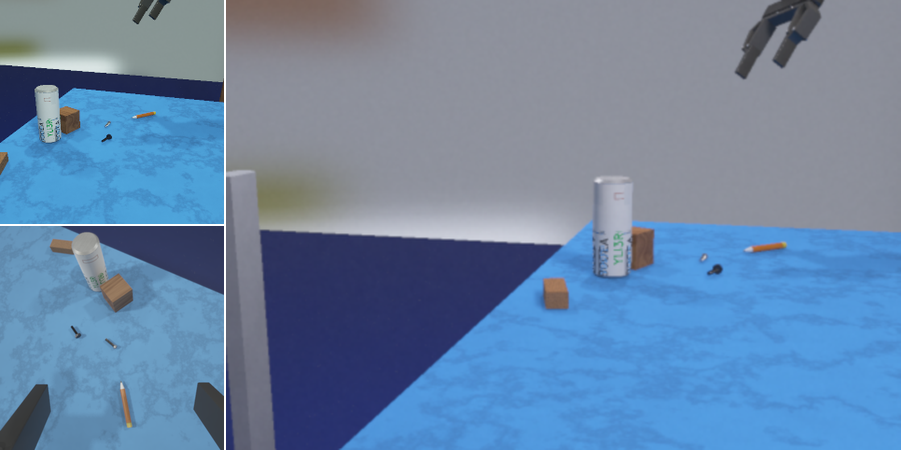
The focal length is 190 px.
- measured depth of the can at pixel [90, 259]: 353 millimetres
- which farther the box at pixel [61, 246] vs the pen at pixel [125, 406]: the box
- the block at pixel [117, 292] depth estimate: 397 millimetres
- true distance the bolt at pixel [111, 343] to the block at pixel [117, 292]: 111 millimetres
- depth to the bolt at pixel [111, 343]: 413 millimetres
- point [106, 340]–the pen at pixel [125, 406] distance: 144 millimetres
- point [146, 312] camera range: 430 millimetres
